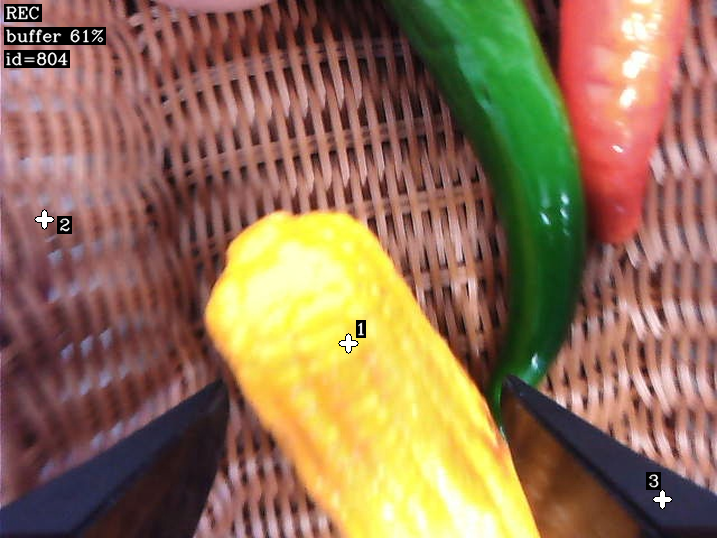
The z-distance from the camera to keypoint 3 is 0.07 m.
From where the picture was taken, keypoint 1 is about 0.11 m away.
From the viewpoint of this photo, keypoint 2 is 0.11 m away.
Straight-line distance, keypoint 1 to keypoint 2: 0.07 m.
